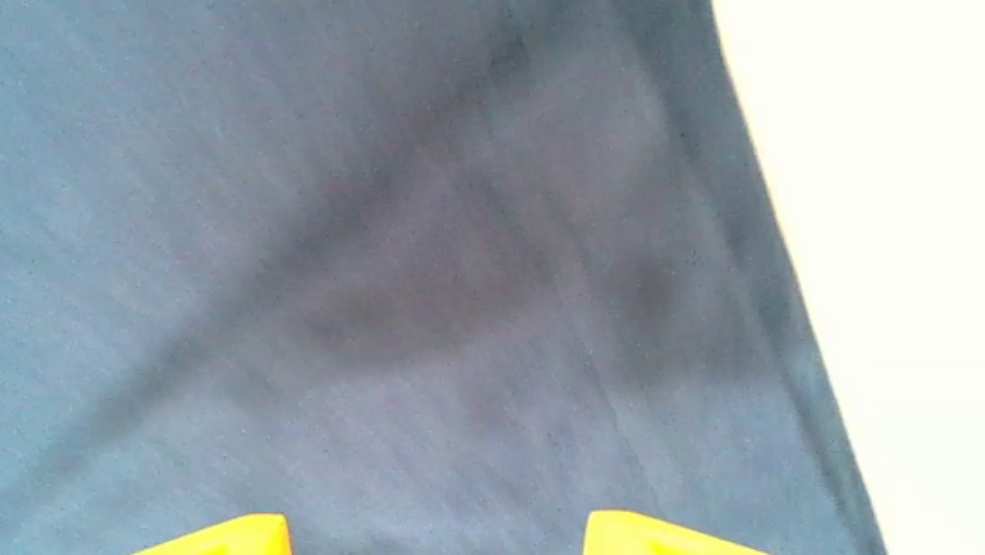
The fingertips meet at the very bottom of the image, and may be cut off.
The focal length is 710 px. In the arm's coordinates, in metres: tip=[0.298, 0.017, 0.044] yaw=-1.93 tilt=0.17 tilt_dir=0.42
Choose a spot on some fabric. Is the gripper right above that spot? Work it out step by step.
Fabric: pixel (307, 209)
Where the gripper would land: (457, 415)
Offset right in the picture ≈ -0.025 m
Offset up in the picture ≈ 0.038 m
Picture right, in the arm's axes = (cos(yaw), sin(yaw)) = (cos(-1.93), sin(-1.93)) = (-0.352, -0.936)
Picture up, in the arm's axes = (-sin(yaw), cos(yaw)) = (0.936, -0.352)
Move = offset right × picture right + offset up × picture up = -0.025 × (-0.352, -0.936) + 0.038 × (0.936, -0.352) = (0.044, 0.010) m
Target = tip + move = (0.298, 0.017) + (0.044, 0.010) = (0.342, 0.027) m
Distance to move = √(0.044² + 0.010²) = 0.045 m
Lined up (within 0.02 m)? 0.045 ≥ 0.02, so no
